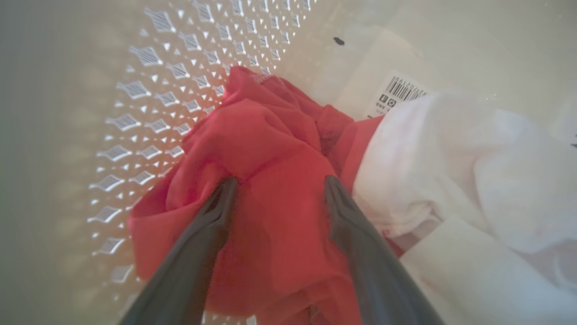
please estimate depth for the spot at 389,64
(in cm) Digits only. 15.3
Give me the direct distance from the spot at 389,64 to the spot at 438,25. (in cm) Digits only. 3.9
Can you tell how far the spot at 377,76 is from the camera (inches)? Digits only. 6.1
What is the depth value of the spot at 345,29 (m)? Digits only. 0.153
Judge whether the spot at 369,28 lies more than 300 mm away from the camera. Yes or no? no
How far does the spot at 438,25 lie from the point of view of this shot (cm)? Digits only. 14.3
